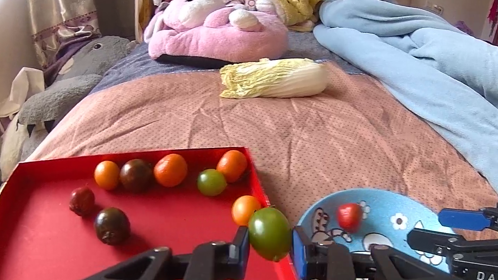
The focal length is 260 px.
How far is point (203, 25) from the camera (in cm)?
55.6
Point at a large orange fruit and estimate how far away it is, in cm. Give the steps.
Location: (170, 170)
Endpoints: (163, 157), (178, 185)
Size in pixels = √((178 − 163)² + (185 − 157)²) = 32 px
True size ≈ 3.6 cm
Distance = focal length × true size / size in pixels = 260 × 3.6 / 32 = 29.2 cm
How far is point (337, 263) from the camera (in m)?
0.088
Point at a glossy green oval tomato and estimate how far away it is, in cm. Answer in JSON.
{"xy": [269, 237], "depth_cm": 13.7}
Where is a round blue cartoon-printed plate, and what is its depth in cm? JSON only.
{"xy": [398, 212], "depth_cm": 29.0}
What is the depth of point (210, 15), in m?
0.544
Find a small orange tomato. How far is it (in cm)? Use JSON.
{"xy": [106, 175], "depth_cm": 25.9}
